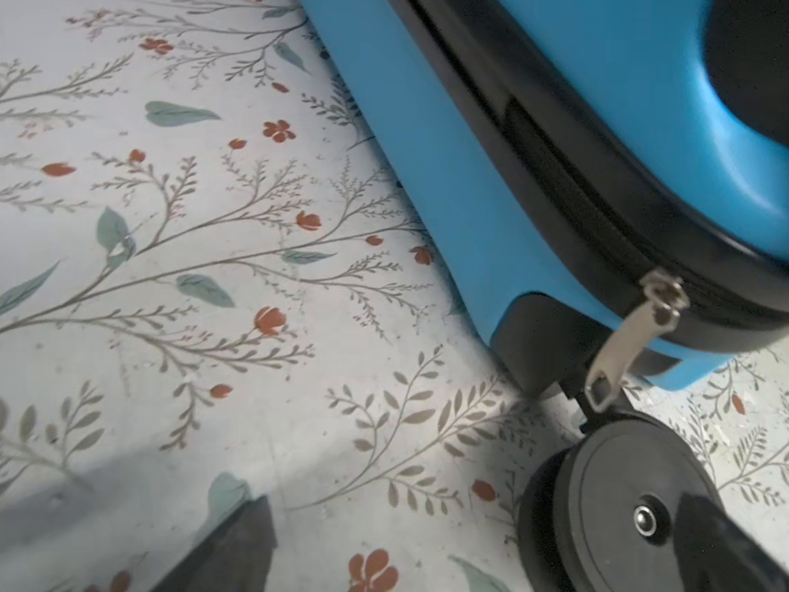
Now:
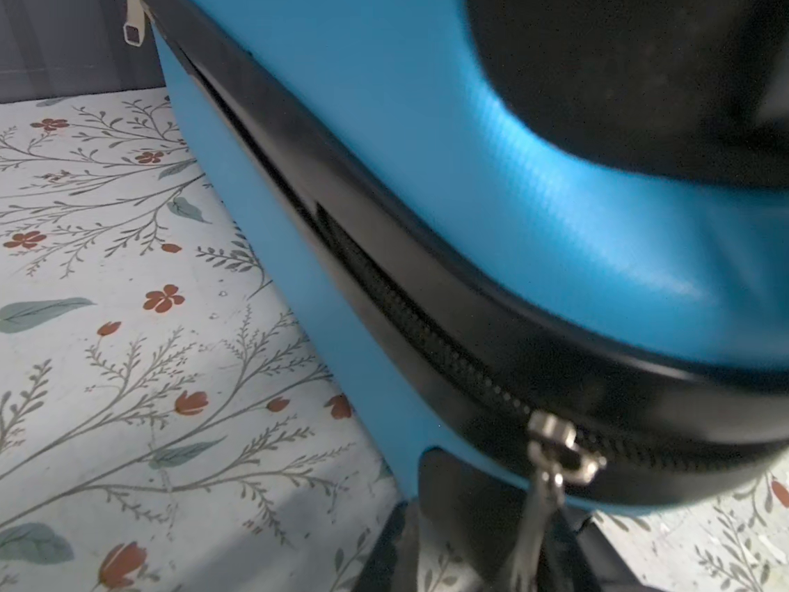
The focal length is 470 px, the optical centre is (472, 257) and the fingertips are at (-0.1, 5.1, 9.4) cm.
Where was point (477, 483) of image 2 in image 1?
[555, 323]
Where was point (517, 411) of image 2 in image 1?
[644, 265]
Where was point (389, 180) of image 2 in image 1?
[592, 99]
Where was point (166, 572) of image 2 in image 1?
[301, 333]
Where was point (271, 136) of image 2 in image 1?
[472, 34]
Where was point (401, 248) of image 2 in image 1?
[591, 147]
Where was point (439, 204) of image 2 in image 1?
[636, 127]
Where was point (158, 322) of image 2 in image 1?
[276, 149]
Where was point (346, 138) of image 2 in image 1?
[557, 59]
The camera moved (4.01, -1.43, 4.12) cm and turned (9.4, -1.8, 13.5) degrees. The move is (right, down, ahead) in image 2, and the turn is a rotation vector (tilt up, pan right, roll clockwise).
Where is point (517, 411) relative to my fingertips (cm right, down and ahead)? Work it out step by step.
Same point in image 1: (644, 265)
Lens distortion: small
Without the rotation = (644, 265) rotated by (-9.4, 1.8, -13.5) degrees = (669, 299)
Shift in x = 669 - 517 = 152 px
Pixels from centre = 669 - 472 = 197 px
Depth = (focal length × move right - pixels from centre × move ahead) / shift = (470 × 4.01 - 197 × 4.12) / 152 = (1884.7 - 811.64) / 152 = 1073.06 / 152 = 7.1 cm
Right of the camera = (x - centre x) × depth / focal length = (517 - 472) × 7.1 / 470 = 0.7 cm
Down from the camera = (y - centre y) × depth / focal length = (411 - 257) × 7.1 / 470 = 2.3 cm
Offset = (right, down, depth) - fingertips = (0.7, 2.3, 7.1) - (-0.1, 5.1, 9.4) = (0.8, -2.8, -2.3) cm
Between the fingers? no
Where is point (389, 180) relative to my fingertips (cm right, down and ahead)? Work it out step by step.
Same point in image 1: (592, 99)
Lens distortion: small
Without the rotation = (592, 99) rotated by (-9.4, 1.8, -13.5) degrees = (572, 156)
Shift in x = 572 - 389 = 183 px
Pixels from centre = 572 - 472 = 100 px
Depth = (focal length × move right - pixels from centre × move ahead) / shift = (470 × 4.01 - 100 × 4.12) / 183 = (1884.7 - 412) / 183 = 1472.7 / 183 = 8.0 cm
Right of the camera = (x - centre x) × depth / focal length = (389 - 472) × 8.0 / 470 = -1.4 cm
Down from the camera = (y - centre y) × depth / focal length = (180 - 257) × 8.0 / 470 = -1.3 cm
Offset = (right, down, depth) - fingertips = (-1.4, -1.3, 8.0) - (-0.1, 5.1, 9.4) = (-1.3, -6.4, -1.4) cm
Between the fingers? no
